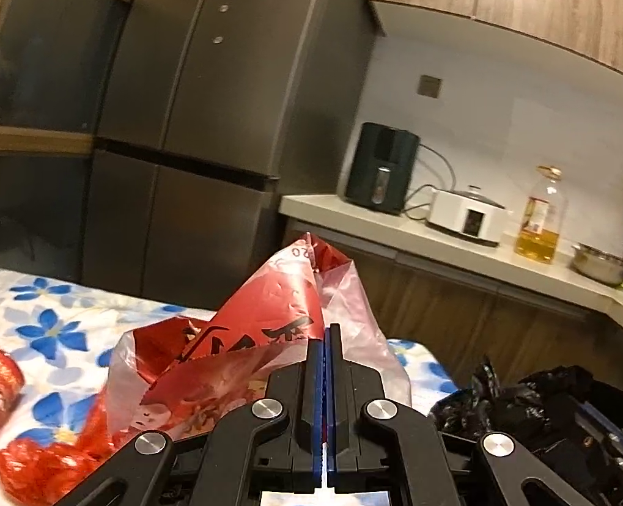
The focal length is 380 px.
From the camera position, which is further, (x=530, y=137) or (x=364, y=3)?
(x=530, y=137)

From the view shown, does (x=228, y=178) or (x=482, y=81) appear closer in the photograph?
(x=228, y=178)

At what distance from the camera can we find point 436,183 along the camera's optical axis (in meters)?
1.41

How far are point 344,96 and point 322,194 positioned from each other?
0.37 metres

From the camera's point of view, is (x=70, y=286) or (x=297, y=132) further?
(x=297, y=132)

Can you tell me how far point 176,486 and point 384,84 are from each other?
62.55 inches

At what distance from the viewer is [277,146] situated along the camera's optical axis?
35.51 inches

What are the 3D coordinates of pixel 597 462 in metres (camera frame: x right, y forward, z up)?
(0.122, 0.106, -0.092)

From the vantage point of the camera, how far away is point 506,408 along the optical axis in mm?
181

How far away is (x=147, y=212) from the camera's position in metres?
1.04

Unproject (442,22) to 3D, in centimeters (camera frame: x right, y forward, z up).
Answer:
(45.8, 108.2, 81.7)

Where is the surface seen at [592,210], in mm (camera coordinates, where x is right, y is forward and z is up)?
(1164, 1223, 172)

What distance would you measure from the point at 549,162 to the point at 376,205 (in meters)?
0.78

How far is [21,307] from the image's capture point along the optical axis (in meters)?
0.39

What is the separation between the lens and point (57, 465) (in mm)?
165

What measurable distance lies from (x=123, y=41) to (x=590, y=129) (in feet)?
6.00

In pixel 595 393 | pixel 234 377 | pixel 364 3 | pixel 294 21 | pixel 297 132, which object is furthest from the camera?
pixel 364 3

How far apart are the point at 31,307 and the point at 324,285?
1.513 feet

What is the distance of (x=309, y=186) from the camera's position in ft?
3.94

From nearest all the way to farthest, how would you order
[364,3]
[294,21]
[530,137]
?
[294,21] → [364,3] → [530,137]

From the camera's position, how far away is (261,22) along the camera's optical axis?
0.84m

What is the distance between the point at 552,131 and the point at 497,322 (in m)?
0.90

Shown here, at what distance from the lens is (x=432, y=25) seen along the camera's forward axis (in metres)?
1.13
